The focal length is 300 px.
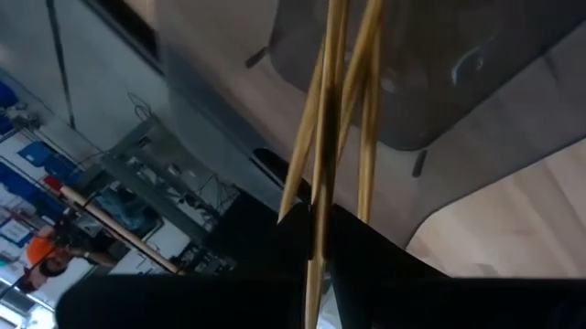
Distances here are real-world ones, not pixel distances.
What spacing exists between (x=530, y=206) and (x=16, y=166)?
14.809ft

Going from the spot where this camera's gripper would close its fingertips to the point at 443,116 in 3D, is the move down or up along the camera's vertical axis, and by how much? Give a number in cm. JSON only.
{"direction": "up", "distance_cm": 4.7}

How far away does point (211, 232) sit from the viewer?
80.86 inches

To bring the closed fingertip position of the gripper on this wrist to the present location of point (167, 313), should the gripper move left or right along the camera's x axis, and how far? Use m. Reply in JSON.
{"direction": "left", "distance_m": 0.025}

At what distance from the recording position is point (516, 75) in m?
0.130

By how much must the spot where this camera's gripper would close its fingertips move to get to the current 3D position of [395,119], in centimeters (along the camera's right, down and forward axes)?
(5.1, -4.9, 7.0)

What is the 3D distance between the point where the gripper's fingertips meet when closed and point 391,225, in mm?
178

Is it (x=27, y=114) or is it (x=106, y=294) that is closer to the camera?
(x=106, y=294)

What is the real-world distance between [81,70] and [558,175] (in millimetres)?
3049

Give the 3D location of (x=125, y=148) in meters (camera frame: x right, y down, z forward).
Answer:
(-1.309, -0.148, 2.281)

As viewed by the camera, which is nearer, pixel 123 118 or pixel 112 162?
pixel 112 162

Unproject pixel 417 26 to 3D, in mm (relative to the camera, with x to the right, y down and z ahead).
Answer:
(57, -65, 136)

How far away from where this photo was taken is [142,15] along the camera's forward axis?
234mm

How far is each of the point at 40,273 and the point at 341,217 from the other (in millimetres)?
3263

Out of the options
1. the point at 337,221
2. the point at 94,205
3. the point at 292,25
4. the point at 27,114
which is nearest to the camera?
the point at 337,221

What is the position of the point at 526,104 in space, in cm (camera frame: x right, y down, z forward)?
(10.8, -2.9, 13.6)

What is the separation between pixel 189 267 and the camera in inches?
92.92

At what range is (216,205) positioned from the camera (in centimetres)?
256.6

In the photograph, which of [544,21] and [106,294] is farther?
[544,21]

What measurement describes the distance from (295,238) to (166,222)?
2680mm

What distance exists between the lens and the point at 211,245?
6.593ft

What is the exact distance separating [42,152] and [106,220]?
7.543 ft

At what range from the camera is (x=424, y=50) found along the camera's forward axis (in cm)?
14.2

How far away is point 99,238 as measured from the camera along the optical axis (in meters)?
2.321

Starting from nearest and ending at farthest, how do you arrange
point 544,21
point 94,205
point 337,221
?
1. point 337,221
2. point 544,21
3. point 94,205

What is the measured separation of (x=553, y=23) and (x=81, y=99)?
3.560 m

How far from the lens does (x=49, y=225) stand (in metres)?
2.433
